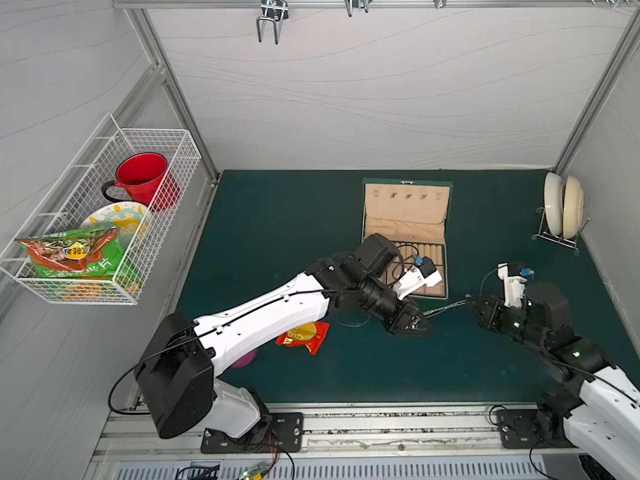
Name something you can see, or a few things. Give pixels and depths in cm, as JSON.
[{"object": "white wire basket", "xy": [92, 236], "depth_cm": 56.6}, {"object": "green red snack bag", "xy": [93, 252], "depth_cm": 55.0}, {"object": "black cable", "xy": [546, 460], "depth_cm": 72.3}, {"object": "metal plate rack", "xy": [543, 233], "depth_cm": 104.3}, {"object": "red mug", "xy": [143, 177], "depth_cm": 67.1}, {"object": "white patterned plate", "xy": [130, 219], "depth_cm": 68.4}]
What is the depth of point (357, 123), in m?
1.123
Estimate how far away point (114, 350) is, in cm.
79.3
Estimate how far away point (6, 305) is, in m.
0.530
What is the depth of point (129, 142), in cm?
79.0
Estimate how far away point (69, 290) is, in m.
0.571
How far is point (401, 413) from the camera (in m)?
0.785
